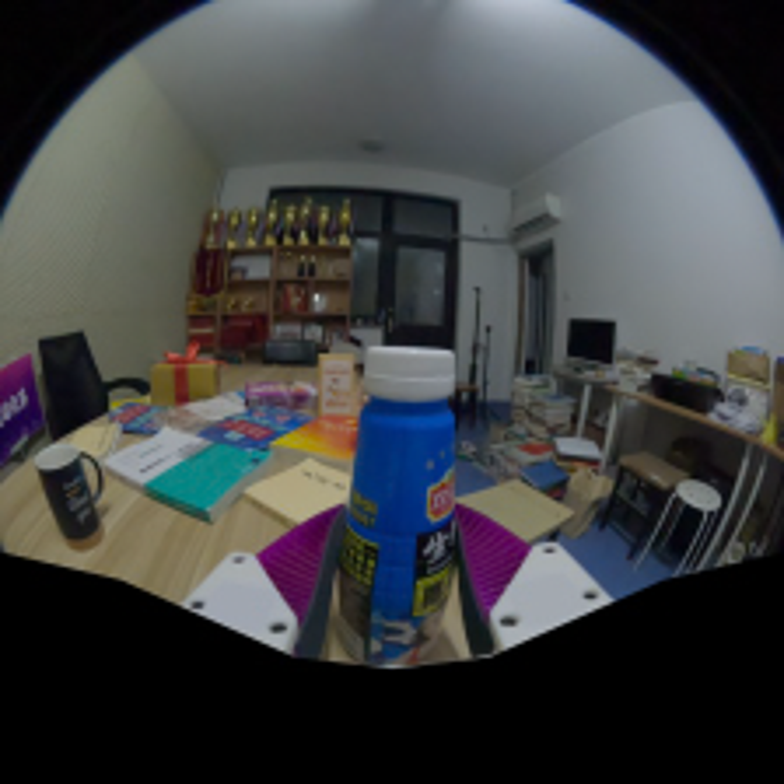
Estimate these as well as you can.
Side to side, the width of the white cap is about 0.8 inches.
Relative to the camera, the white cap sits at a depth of 4.3 inches.
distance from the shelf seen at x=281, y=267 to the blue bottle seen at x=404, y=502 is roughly 132.5 inches
